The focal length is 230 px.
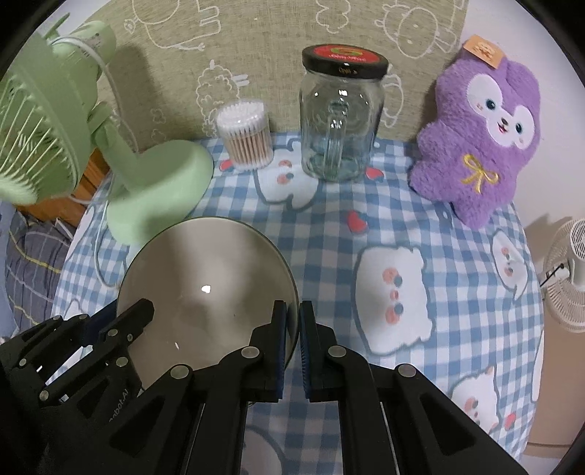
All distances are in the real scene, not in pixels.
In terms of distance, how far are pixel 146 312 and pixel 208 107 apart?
0.265m

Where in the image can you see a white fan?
(570, 270)

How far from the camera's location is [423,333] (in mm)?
166

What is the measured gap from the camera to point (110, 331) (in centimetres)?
9.4

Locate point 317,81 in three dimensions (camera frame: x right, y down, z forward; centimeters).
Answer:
(2.1, -13.3, 13.9)

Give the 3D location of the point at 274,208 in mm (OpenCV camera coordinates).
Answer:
(-17, -44, 230)

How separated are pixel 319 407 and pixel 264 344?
111mm

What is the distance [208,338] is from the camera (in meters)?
0.160

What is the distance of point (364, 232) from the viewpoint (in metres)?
0.210

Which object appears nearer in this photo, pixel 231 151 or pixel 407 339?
pixel 407 339

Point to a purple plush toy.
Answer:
(479, 139)

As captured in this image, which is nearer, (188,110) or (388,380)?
(388,380)

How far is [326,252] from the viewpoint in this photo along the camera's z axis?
204mm

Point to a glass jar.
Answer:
(340,121)

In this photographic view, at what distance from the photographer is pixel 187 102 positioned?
236 mm

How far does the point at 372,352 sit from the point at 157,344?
0.169 meters

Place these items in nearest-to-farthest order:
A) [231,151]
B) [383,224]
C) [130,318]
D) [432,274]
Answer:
1. [130,318]
2. [432,274]
3. [383,224]
4. [231,151]

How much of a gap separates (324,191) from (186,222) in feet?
0.485

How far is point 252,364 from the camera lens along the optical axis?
0.237 ft

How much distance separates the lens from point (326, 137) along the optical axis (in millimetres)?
177

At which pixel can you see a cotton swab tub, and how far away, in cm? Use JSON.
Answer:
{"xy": [249, 139], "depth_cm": 21.4}

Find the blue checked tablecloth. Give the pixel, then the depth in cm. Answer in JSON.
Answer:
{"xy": [366, 227], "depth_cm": 21.3}
